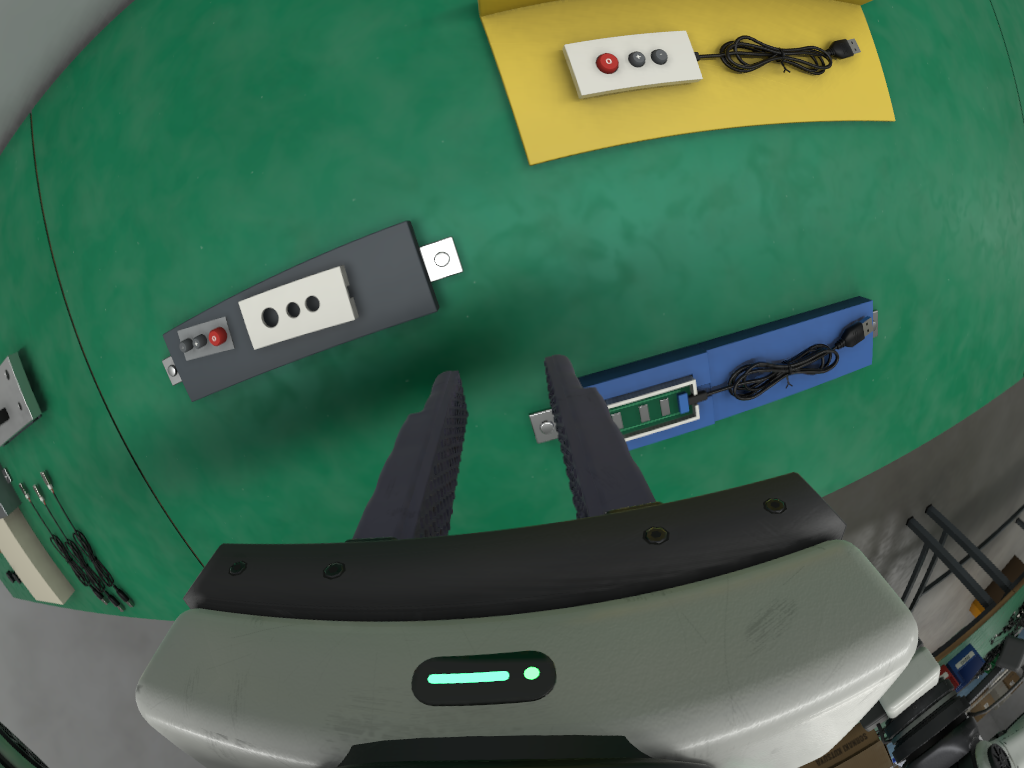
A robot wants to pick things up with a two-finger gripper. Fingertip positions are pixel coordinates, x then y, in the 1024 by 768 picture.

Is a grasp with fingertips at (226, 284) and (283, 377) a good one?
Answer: Yes

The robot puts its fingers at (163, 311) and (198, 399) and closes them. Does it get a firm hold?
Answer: No

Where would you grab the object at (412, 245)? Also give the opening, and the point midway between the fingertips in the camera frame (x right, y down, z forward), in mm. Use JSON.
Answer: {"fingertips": [[273, 259], [315, 368]], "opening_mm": 82, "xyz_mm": [-149, -47, 268]}

